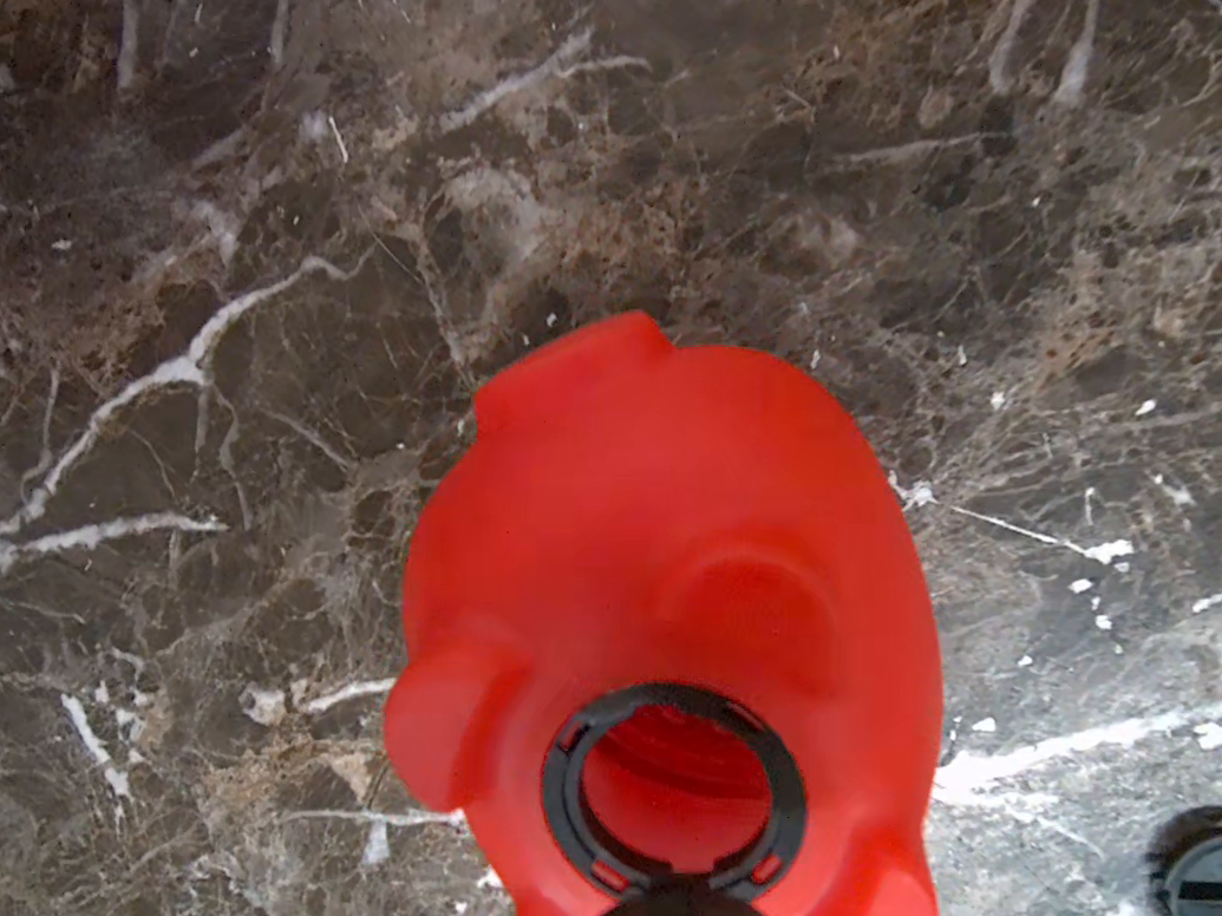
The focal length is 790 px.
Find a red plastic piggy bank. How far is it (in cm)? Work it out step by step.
Position in the image: (681, 682)
Endpoints: (404, 671), (938, 647)
Size in the image = √((938 − 404)² + (671 − 647)²) = 535 px
True size ≈ 9.0 cm
Depth = focal length × true size ÷ size in the image = 790 × 9.0 ÷ 535 = 13.3 cm
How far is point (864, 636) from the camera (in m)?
0.124
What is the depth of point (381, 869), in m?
0.257
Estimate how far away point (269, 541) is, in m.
0.250
